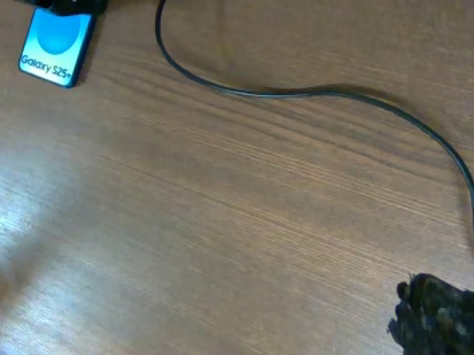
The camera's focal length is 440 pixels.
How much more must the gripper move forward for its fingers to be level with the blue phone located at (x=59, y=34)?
14.2 inches
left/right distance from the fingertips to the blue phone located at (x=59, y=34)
left: 5.7 inches
